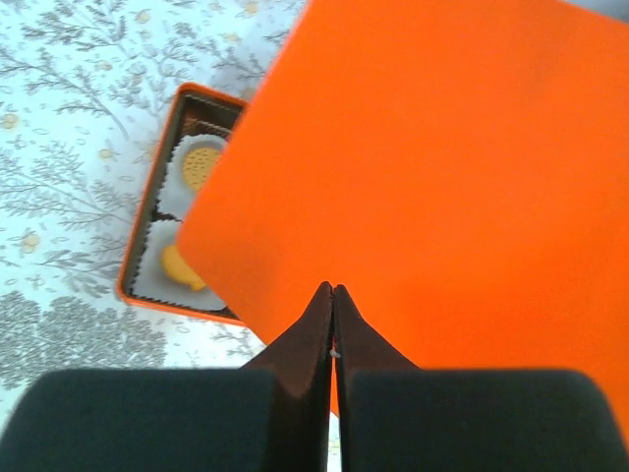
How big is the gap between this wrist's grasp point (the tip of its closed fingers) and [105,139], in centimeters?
34.5

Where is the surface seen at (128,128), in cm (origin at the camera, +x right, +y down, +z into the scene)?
(-17.7, -10.2, 41.4)

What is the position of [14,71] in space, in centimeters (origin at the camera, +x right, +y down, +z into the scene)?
(-26.6, -14.6, 39.2)

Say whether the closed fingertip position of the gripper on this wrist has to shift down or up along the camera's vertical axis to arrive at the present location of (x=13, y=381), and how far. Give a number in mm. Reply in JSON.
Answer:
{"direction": "down", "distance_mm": 96}

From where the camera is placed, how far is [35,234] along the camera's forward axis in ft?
1.225

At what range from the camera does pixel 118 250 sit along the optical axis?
391 mm

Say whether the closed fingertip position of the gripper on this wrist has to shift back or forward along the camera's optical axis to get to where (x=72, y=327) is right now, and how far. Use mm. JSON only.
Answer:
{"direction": "forward", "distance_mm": 220}

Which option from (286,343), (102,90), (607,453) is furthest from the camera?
(102,90)

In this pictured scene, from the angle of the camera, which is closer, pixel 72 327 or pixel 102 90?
pixel 72 327

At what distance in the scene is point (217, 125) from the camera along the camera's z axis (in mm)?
433

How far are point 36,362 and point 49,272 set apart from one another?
0.241 ft

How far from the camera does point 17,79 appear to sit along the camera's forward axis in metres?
0.392

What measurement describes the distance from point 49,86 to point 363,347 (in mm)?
428

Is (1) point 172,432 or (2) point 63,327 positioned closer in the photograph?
(1) point 172,432

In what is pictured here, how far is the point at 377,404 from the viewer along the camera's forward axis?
0.035m

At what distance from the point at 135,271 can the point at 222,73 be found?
0.744 ft

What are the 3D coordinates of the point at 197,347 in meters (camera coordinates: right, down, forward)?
(-0.108, 0.104, 0.397)

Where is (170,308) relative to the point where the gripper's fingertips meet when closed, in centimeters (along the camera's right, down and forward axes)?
(-13.3, 4.3, 22.8)

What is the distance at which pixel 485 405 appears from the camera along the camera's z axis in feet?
0.104

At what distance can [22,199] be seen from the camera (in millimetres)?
375

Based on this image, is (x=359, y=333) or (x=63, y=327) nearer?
(x=359, y=333)

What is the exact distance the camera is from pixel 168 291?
1.269ft

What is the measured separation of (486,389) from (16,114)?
463mm

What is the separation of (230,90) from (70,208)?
0.195 m

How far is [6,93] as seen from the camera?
1.269 feet

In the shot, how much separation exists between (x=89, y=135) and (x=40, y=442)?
428 mm

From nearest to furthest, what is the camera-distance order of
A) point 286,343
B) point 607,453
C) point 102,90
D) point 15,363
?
point 607,453, point 286,343, point 15,363, point 102,90
